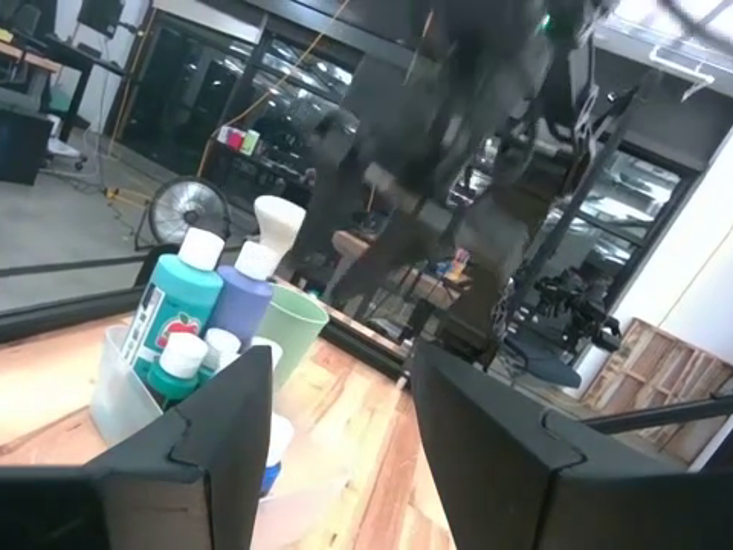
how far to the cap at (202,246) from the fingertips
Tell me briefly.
10.0in, roughly.
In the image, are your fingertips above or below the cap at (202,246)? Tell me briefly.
In the image, the fingertips are below the cap at (202,246).
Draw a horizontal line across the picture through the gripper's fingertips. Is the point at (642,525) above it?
No.
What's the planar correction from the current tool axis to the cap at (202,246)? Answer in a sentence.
Shift 3.3in to the left and 1.6in down.
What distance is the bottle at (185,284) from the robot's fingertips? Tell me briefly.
Looks like 9.7in.
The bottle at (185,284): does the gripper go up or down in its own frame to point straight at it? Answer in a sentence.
Shift down.
